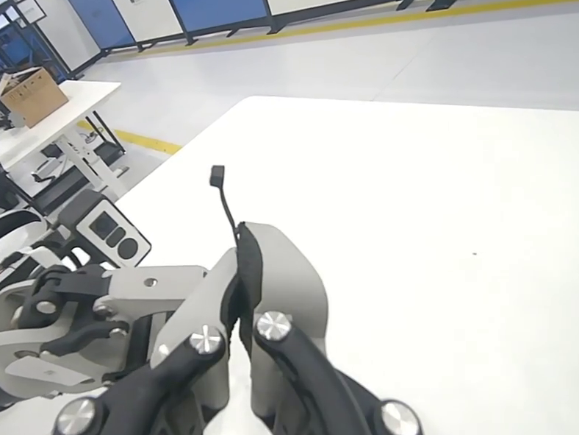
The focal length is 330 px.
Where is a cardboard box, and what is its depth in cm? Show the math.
Pixel: (31, 93)
Opposite edges: (8, 109), (51, 76)
Apparent span = sqrt((51 - 8)^2 + (109 - 76)^2) = 54 px
Actual span: about 22.7 cm
Distance from the camera = focal length * actual span / apparent span = 330 * 22.7 / 54 = 138.7 cm
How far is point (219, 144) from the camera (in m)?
0.592
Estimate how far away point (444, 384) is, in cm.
24.7
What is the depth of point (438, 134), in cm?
40.7
